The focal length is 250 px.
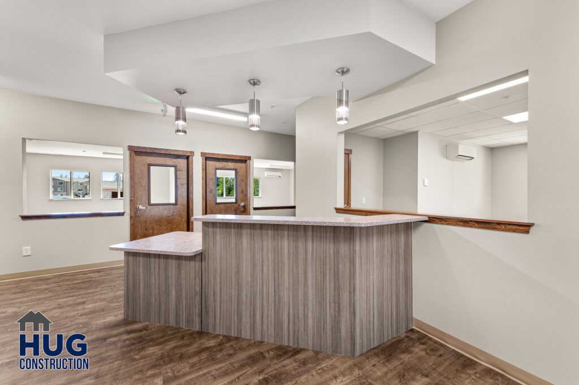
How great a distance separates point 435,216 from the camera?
7.23ft

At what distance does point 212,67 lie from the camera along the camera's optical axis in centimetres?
224

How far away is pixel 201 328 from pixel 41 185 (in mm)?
7836

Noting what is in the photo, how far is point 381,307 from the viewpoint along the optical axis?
206cm

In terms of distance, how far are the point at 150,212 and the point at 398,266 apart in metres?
4.23

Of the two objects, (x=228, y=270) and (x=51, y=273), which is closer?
(x=228, y=270)

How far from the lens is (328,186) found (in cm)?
366

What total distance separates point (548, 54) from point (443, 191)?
126 inches

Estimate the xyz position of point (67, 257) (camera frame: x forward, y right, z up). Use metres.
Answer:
(3.92, -3.47, -1.01)

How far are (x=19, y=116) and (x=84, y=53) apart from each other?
2.03m

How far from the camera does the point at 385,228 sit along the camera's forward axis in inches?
82.0

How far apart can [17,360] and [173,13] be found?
9.46 ft

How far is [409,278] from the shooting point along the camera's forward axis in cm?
231

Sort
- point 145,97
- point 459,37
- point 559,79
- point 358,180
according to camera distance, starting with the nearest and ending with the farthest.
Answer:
point 559,79, point 459,37, point 145,97, point 358,180

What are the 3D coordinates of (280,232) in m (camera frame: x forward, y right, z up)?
(2.01, -0.07, -0.32)

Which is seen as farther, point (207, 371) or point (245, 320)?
point (245, 320)

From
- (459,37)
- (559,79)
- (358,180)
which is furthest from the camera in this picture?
(358,180)

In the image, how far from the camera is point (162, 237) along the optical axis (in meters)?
2.81

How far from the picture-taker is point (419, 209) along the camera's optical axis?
4.02 metres

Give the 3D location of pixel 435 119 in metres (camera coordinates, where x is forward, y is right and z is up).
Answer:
(3.33, 1.93, 0.98)

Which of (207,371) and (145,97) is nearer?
(207,371)

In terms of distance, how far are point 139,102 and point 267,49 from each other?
301 cm

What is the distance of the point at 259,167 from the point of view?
32.2ft
